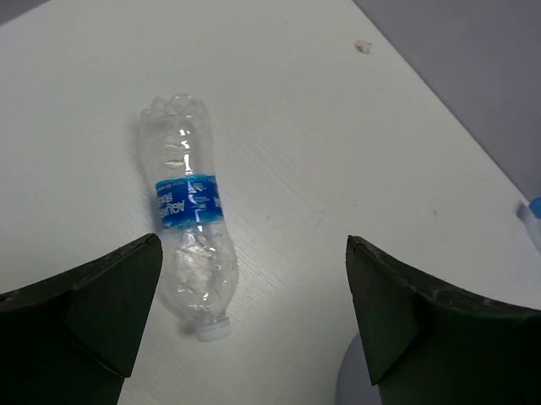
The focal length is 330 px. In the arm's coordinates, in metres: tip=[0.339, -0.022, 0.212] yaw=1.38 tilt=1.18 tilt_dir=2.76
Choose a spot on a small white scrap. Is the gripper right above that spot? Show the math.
Small white scrap: pixel (363, 46)
Where the gripper would land: (187, 265)
Offset right in the image ≈ 0.244 m
Offset up in the image ≈ 0.326 m
Image right, in the arm's axes = (cos(yaw), sin(yaw)) = (cos(1.38), sin(1.38)) = (0.190, 0.982)
Image up, in the arm's axes = (-sin(yaw), cos(yaw)) = (-0.982, 0.190)
Move = offset right × image right + offset up × image up = 0.244 × (0.190, 0.982) + 0.326 × (-0.982, 0.190) = (-0.274, 0.302) m
Goal = tip + move = (0.339, -0.022) + (-0.274, 0.302) = (0.065, 0.280) m
Length of the move = √((-0.274)² + 0.302²) = 0.408 m
Lined up (within 0.02 m)? 0.408 ≥ 0.02, so no
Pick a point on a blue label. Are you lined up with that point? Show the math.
Blue label: pixel (188, 200)
Where the gripper would land: (187, 265)
Offset right in the image ≈ -0.004 m
Offset up in the image ≈ 0.054 m
Image right, in the arm's axes = (cos(yaw), sin(yaw)) = (cos(1.38), sin(1.38)) = (0.190, 0.982)
Image up, in the arm's axes = (-sin(yaw), cos(yaw)) = (-0.982, 0.190)
Move = offset right × image right + offset up × image up = -0.004 × (0.190, 0.982) + 0.054 × (-0.982, 0.190) = (-0.054, 0.006) m
Goal = tip + move = (0.339, -0.022) + (-0.054, 0.006) = (0.285, -0.016) m
Length of the move = √((-0.054)² + 0.006²) = 0.054 m
Lined up (within 0.02 m)? 0.054 ≥ 0.02, so no
